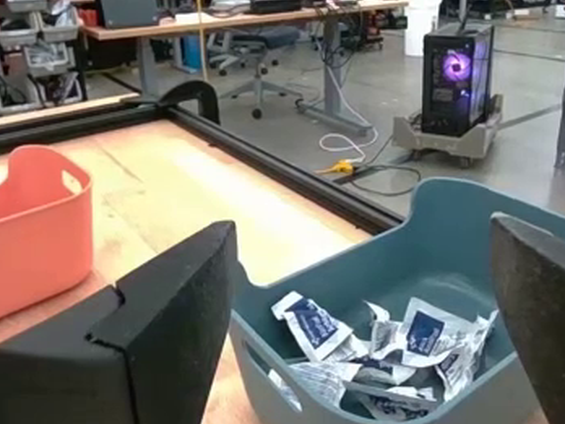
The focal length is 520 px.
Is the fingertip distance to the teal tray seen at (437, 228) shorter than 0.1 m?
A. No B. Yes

A

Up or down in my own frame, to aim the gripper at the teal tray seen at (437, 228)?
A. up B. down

B

